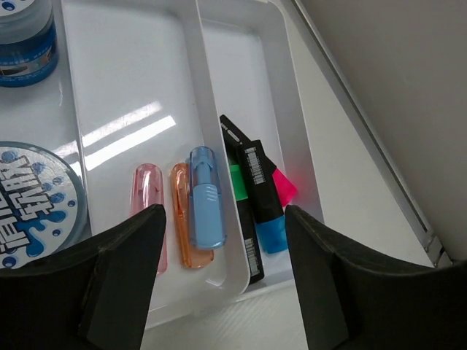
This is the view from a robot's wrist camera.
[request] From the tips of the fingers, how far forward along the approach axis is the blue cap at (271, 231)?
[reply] Approximately 0.04 meters.
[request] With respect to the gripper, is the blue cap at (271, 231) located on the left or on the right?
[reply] Going by the photo, right.
